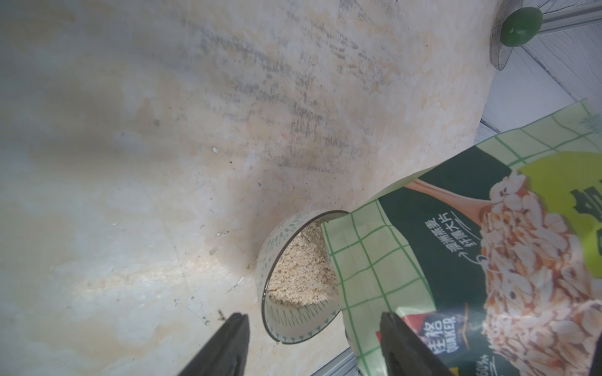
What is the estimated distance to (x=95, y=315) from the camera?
136 mm

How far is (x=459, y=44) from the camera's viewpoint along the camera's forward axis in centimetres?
37.3

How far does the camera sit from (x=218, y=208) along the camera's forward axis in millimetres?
171

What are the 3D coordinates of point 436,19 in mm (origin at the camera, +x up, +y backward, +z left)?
(245, -306, -188)

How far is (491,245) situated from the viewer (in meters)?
0.116

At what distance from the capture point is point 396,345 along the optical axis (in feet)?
0.248

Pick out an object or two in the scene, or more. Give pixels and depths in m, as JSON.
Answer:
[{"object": "bowl", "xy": [293, 322], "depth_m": 0.196}]

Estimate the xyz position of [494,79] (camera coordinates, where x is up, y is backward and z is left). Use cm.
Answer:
(30.0, -56.1, -49.7)

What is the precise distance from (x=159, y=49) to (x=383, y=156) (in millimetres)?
270

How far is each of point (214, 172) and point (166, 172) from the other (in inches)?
1.25

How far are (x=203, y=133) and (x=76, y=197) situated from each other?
0.077 m

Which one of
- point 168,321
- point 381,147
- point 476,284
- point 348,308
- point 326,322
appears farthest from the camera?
point 381,147

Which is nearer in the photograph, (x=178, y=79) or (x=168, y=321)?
(x=178, y=79)

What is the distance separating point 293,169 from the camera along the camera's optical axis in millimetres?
210

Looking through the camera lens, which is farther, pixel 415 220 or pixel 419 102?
pixel 419 102

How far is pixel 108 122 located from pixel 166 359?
0.175 m

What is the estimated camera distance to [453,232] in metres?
0.127

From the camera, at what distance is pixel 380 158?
30.3 cm
